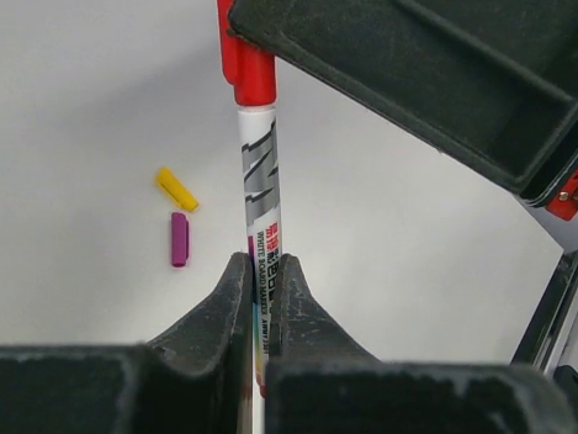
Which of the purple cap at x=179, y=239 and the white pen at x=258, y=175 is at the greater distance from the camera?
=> The purple cap
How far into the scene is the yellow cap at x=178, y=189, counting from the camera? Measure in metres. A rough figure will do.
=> 0.38 m
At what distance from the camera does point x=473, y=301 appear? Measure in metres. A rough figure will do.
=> 0.48 m
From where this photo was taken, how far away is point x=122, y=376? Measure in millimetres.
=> 34 mm
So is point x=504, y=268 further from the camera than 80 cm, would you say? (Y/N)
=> N
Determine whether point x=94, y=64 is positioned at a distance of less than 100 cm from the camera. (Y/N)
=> Y
